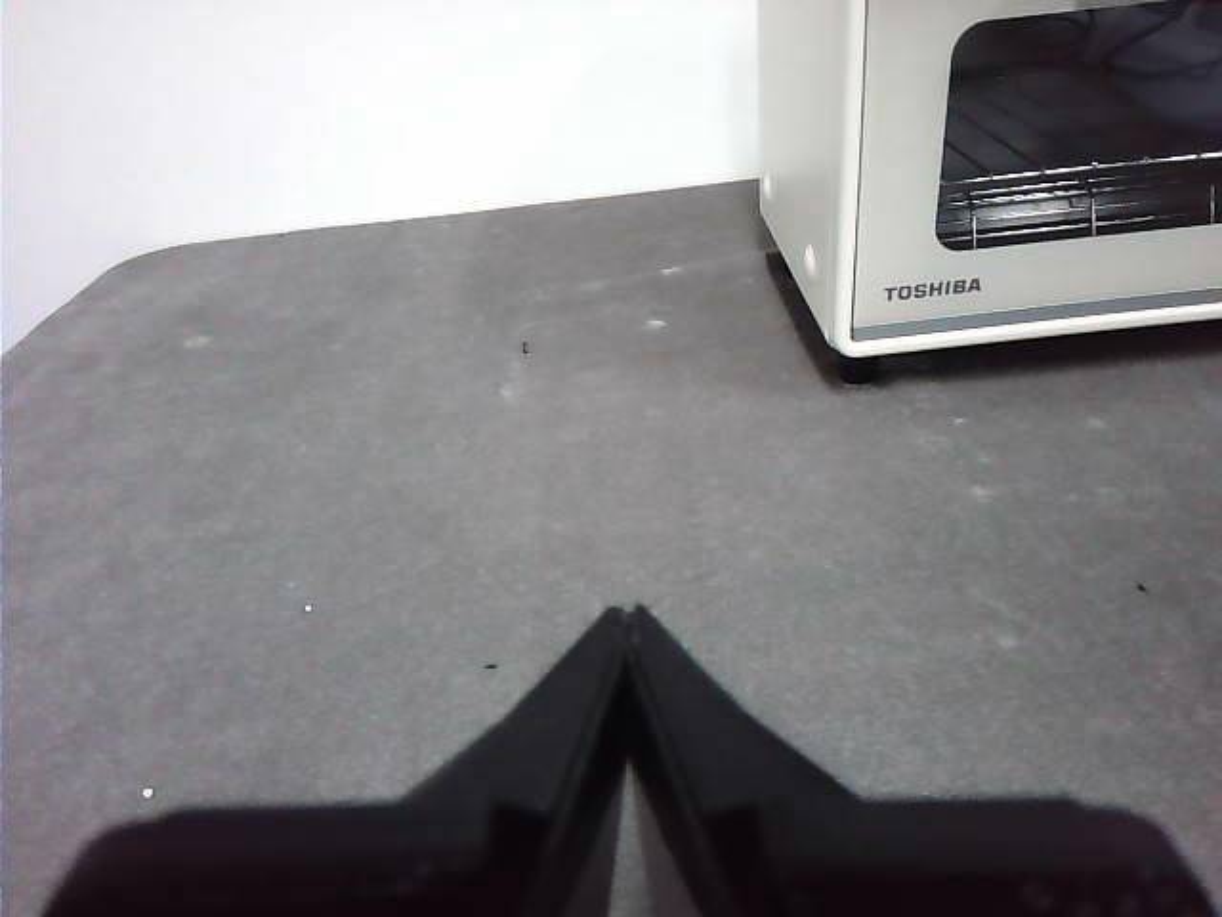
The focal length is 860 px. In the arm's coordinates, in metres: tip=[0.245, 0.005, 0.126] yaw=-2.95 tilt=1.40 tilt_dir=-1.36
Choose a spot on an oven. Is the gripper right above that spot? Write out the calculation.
Oven: pixel (993, 172)
Where the gripper would land: below the image
Offset right in the image: about 0.145 m
Offset up in the image: about 0.266 m
Image right, in the arm's axes = (cos(yaw), sin(yaw)) = (cos(-2.95), sin(-2.95)) = (-0.982, -0.190)
Image up, in the arm's axes = (-sin(yaw), cos(yaw)) = (0.190, -0.982)
Move = offset right * image right + offset up * image up = 0.145 * (-0.982, -0.190) + 0.266 * (0.190, -0.982) = (-0.092, -0.289) m
New position = tip + move = (0.245, 0.005) + (-0.092, -0.289) = (0.153, -0.284) m
Distance to move = sqrt((-0.092)^2 + (-0.289)^2) = 0.303 m
Lined up (within 0.02 m)? 0.303 >= 0.02, so no
